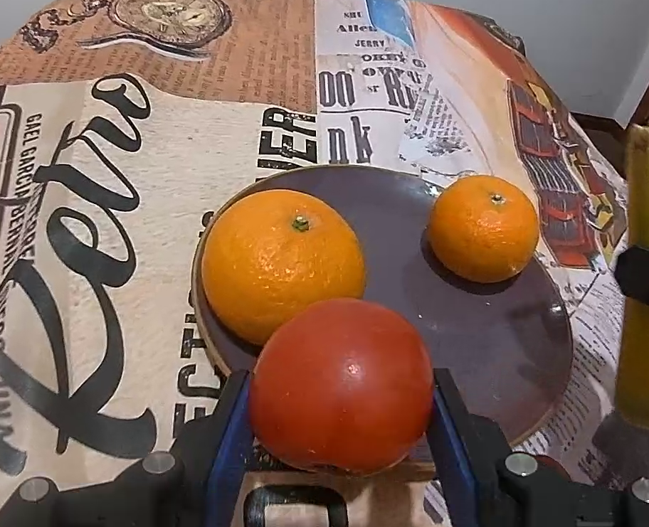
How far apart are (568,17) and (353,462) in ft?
6.03

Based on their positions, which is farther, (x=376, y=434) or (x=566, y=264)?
(x=566, y=264)

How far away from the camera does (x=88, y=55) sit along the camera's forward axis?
30.5 cm

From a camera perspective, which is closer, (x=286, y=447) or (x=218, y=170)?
(x=286, y=447)

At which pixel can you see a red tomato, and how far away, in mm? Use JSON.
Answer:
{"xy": [341, 388], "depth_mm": 93}

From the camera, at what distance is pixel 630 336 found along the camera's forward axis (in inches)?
5.07

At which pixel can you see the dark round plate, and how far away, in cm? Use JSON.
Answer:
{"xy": [512, 336], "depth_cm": 21.3}

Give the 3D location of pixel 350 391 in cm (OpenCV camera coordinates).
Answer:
(0.6, 2.8, 9.3)

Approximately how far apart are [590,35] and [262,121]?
5.873ft

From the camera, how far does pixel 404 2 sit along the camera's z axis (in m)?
0.47

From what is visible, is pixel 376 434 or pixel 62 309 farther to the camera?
pixel 62 309

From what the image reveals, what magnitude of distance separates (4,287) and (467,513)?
0.22 metres

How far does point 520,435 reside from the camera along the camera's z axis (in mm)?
158

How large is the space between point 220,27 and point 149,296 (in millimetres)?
311

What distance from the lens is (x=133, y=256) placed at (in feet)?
0.69

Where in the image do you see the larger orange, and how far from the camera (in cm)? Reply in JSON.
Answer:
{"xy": [283, 263], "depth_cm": 15.7}

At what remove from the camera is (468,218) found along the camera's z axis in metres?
0.22

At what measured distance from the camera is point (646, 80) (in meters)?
1.55

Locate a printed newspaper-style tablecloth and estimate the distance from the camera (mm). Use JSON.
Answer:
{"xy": [71, 208], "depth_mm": 215}

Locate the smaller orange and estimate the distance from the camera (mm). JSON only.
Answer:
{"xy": [482, 229], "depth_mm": 215}

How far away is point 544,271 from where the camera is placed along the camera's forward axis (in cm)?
23.7

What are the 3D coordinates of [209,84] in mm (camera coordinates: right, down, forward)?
(-94, -145, 328)
